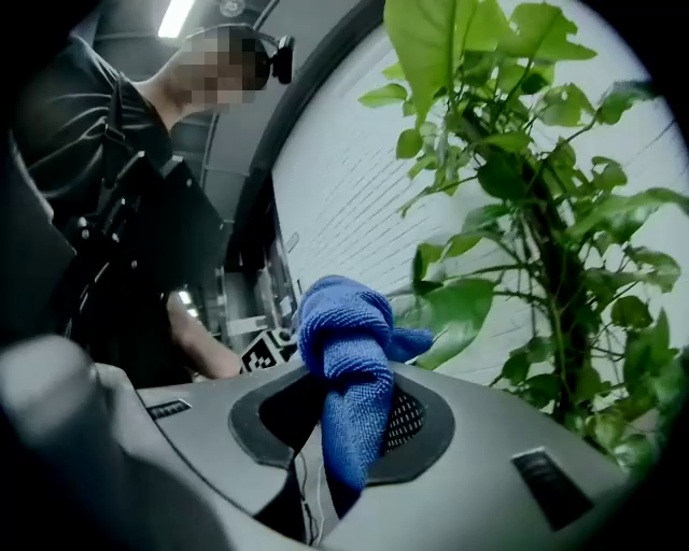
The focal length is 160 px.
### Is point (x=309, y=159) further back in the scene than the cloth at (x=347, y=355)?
Yes.

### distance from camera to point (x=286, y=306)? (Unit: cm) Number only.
215.6

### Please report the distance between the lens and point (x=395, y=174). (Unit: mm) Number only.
800

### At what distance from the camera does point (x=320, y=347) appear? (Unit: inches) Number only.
3.0

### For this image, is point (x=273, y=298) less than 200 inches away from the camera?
Yes.

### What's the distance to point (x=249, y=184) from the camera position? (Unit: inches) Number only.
86.4

